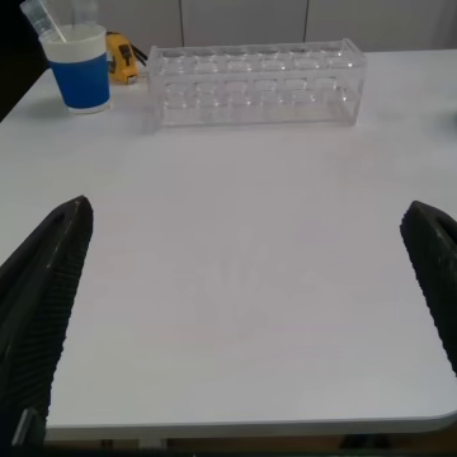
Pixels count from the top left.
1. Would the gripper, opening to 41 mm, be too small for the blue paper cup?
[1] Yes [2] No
1
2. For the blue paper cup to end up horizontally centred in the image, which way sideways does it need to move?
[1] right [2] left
1
